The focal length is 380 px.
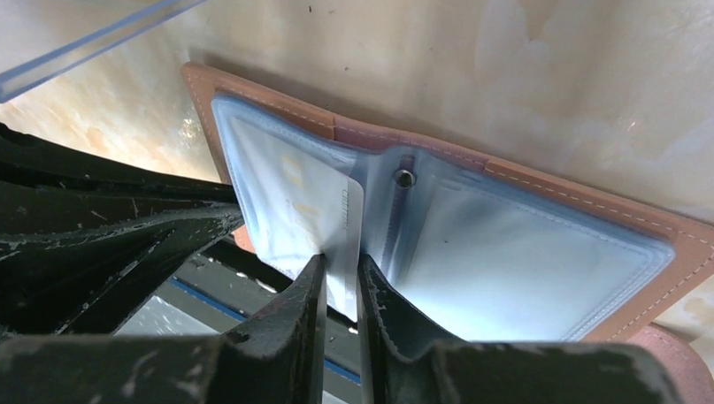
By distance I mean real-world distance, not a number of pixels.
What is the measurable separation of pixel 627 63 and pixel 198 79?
4.71 inches

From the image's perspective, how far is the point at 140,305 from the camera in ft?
0.462

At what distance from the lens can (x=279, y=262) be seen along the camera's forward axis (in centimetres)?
17.1

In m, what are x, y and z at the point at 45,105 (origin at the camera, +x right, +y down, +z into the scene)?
(-0.169, -0.052, 0.205)

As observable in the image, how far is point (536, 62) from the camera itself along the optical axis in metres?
0.082

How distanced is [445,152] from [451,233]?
0.082 feet

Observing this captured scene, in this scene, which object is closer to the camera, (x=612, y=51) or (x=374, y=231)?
(x=612, y=51)

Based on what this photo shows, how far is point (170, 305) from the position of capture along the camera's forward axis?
34.2cm

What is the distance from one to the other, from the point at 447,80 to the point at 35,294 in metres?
0.132

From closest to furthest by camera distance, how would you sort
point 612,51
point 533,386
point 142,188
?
point 533,386, point 612,51, point 142,188

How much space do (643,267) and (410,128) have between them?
0.068m

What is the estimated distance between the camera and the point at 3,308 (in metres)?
0.099

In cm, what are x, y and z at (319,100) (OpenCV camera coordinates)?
(-1.1, -3.1, 11.5)

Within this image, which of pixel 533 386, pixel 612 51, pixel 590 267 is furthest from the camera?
pixel 590 267

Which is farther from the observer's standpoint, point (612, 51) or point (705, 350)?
point (705, 350)

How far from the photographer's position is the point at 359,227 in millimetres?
125

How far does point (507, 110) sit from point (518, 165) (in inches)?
0.59

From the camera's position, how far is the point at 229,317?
11.14 inches

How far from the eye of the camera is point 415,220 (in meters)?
0.116

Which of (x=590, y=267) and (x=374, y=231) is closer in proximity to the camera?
(x=590, y=267)

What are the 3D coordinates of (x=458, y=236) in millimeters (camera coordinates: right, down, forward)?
(30, 10, 112)

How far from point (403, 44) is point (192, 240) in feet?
0.346

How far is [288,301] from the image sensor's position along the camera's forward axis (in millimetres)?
95
